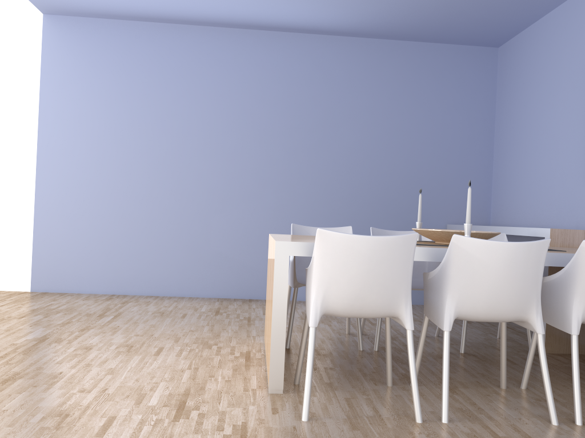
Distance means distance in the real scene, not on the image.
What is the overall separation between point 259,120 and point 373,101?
118 cm

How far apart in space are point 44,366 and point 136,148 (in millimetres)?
2777

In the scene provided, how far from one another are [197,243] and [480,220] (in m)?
2.90

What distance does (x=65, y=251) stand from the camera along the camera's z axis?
493 centimetres

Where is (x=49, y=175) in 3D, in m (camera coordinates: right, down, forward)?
(-2.35, -0.42, 4.91)

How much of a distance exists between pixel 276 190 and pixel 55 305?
2.26 meters

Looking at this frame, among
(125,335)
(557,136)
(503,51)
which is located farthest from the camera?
(503,51)

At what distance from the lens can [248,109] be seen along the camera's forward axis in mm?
5060

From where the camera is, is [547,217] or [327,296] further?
[547,217]

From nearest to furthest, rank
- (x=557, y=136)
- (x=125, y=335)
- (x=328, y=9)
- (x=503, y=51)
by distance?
(x=125, y=335) → (x=557, y=136) → (x=328, y=9) → (x=503, y=51)

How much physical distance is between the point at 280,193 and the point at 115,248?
5.60ft

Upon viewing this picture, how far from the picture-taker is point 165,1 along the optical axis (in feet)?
14.7

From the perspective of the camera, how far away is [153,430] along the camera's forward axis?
1.92 meters

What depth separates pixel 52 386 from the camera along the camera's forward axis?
2333 mm

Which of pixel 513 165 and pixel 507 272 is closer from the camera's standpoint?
pixel 507 272

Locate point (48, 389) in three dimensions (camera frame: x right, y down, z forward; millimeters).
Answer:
(-1110, 775, 2302)

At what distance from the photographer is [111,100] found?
4.96 m

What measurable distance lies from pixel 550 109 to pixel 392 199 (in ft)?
5.36

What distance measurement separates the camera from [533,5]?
4.22 meters

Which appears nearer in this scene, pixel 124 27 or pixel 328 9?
pixel 328 9

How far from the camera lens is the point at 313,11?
4542 mm

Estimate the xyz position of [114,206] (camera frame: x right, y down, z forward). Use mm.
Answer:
(-1743, -120, 4963)

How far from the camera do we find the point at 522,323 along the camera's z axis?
235 centimetres
